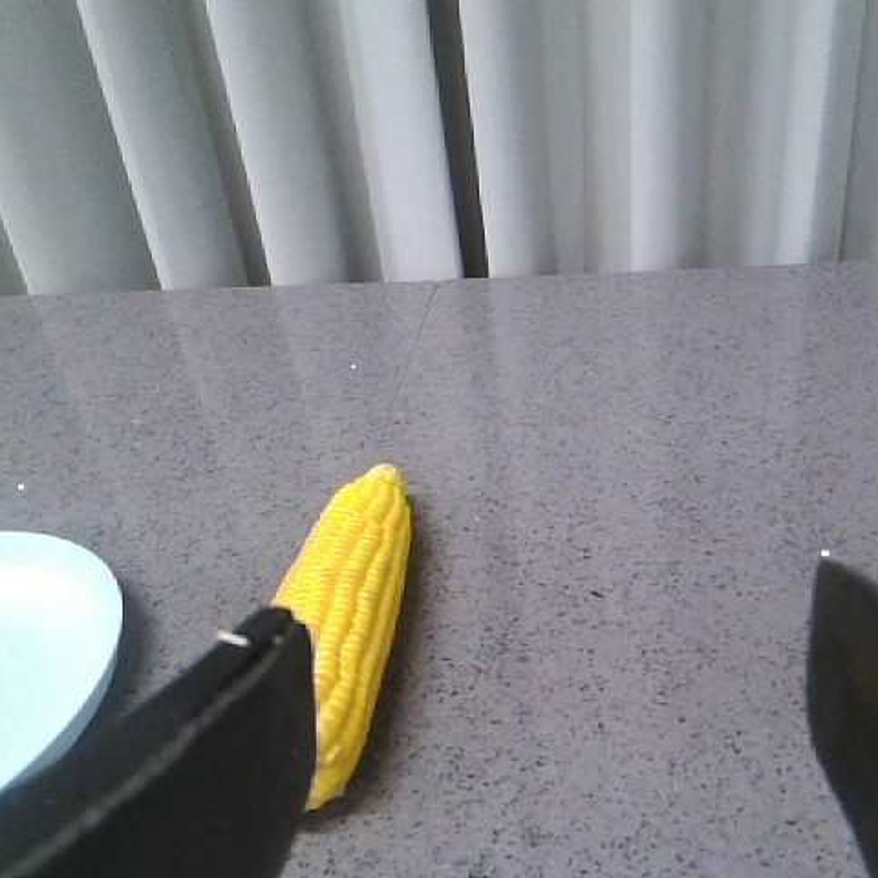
(1) How far away along the pointing direction is the plate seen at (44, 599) from the gripper fingertips?
Solution: 10.1 in
(2) How far off is the corn from whoever took this picture?
Solution: 13.5 in
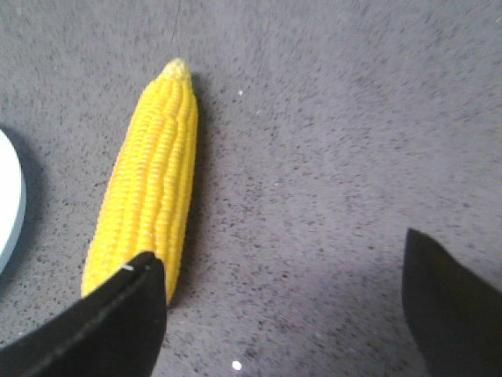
(3) How far away along the pointing direction is the corn from the gripper fingertips?
Solution: 4.7 in
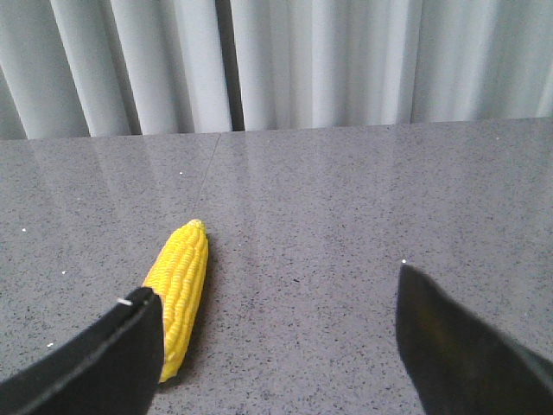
(4) How far away along the pointing direction is the corn from the gripper fingertips?
Solution: 8.0 in
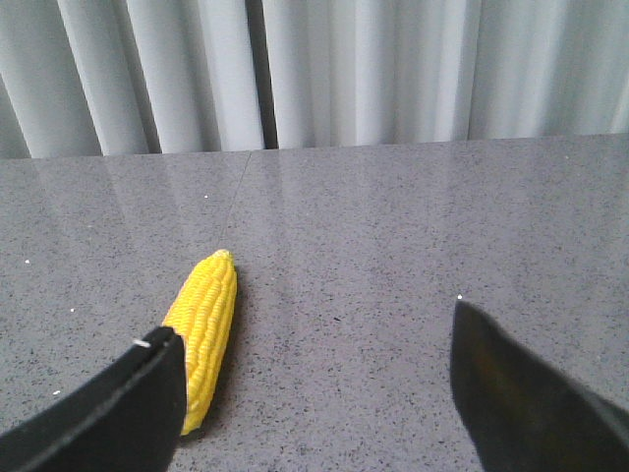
(5) How far away along the pointing direction is the corn from the gripper fingertips?
Solution: 7.9 in
